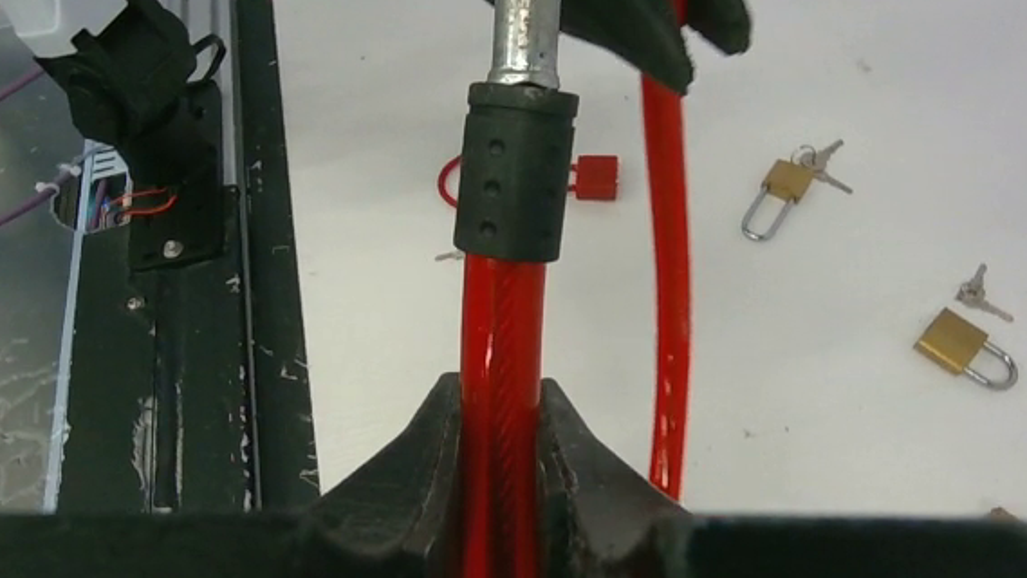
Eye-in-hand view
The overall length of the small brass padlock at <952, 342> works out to 0.061 meters.
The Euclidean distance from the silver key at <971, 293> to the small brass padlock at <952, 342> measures 0.055 meters.
